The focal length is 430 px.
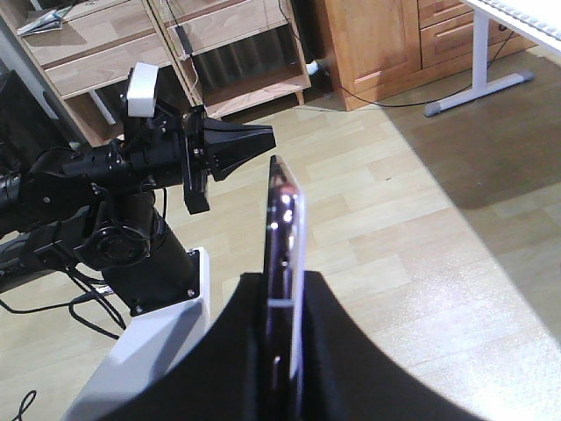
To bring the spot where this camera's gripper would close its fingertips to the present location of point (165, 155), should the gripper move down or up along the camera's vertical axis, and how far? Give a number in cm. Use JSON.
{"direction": "up", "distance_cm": 6.9}

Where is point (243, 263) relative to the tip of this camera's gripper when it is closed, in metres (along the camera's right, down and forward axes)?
(-0.142, 0.223, 1.510)

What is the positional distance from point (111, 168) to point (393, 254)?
47.39 inches

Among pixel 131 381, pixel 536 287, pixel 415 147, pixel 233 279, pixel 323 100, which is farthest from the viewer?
pixel 323 100

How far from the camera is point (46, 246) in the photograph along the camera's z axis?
42.4cm

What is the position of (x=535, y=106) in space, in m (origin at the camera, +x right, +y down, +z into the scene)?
(1.049, -0.372, 1.804)

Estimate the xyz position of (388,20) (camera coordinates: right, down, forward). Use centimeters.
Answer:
(47.3, -77.3, 191.4)

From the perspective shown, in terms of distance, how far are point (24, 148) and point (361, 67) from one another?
159.9 centimetres

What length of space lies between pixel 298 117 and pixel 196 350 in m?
2.228

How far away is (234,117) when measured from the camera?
245.5 centimetres

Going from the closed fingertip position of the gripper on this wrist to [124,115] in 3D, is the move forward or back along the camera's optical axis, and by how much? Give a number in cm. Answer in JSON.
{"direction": "forward", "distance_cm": 27.0}

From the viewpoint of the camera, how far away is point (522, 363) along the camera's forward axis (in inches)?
43.89

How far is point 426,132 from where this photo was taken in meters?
1.881

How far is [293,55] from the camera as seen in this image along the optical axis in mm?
2376

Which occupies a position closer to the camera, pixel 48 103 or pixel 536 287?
pixel 536 287

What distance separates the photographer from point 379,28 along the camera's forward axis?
1.931 meters

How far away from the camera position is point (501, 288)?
1278 mm

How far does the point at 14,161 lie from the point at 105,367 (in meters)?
1.751

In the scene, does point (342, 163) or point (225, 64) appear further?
point (225, 64)

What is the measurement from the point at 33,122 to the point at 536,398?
234.5 centimetres

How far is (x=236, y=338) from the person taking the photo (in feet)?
0.267

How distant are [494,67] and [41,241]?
2.178 metres

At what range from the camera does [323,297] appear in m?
0.100

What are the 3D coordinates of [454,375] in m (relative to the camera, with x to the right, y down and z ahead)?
(0.453, 0.469, 1.142)

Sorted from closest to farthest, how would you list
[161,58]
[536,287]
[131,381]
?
[131,381], [536,287], [161,58]

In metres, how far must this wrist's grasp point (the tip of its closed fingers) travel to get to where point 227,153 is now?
0.329

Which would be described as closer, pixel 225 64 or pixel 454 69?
pixel 454 69
